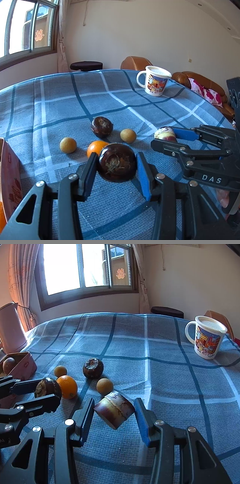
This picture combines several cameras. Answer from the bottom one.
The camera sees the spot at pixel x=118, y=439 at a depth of 11.6 cm.
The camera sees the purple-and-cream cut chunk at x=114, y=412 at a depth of 9.6 cm.
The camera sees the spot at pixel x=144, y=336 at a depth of 33.2 cm.
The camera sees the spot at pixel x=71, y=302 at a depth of 113.2 cm.
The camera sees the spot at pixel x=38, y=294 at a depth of 77.3 cm.
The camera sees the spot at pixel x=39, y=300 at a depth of 81.9 cm.
